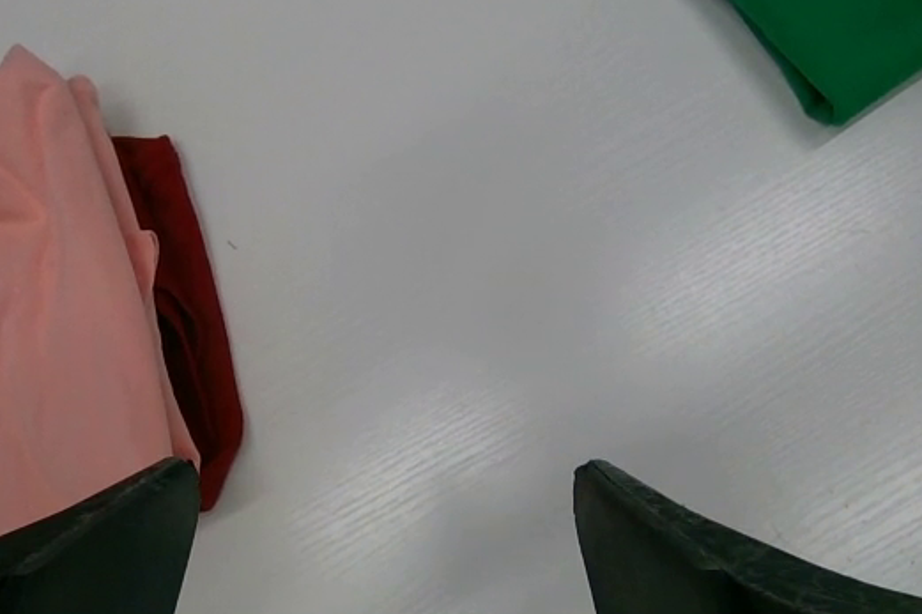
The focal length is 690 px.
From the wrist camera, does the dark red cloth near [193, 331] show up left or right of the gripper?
left

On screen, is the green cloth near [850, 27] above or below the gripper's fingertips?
above

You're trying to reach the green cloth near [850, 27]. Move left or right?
right

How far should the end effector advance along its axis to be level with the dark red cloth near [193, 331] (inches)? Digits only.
6.4

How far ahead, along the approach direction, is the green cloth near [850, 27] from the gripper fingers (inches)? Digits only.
9.6

